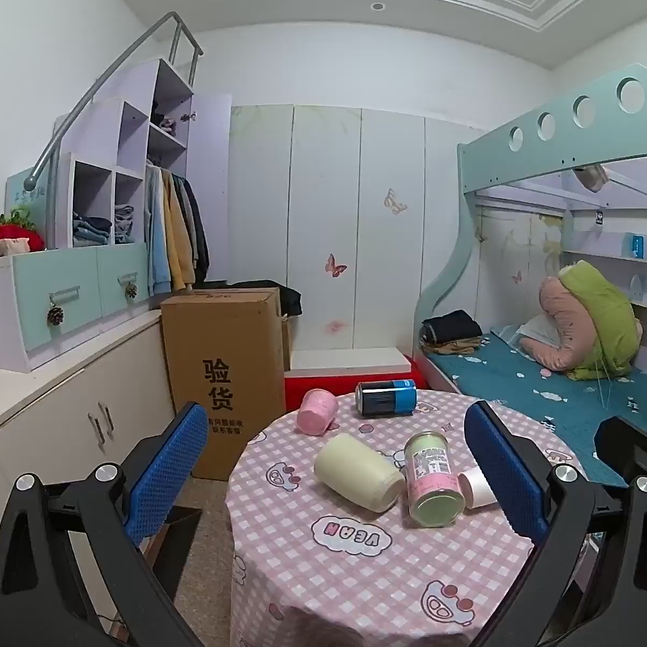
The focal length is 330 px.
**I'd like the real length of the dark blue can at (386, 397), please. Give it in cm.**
11.8 cm

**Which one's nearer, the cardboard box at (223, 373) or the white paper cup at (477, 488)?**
The white paper cup

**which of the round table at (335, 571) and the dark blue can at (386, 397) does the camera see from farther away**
The dark blue can

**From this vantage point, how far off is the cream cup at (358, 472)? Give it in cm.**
37.6 cm

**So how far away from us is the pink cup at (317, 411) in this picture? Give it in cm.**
55.2 cm

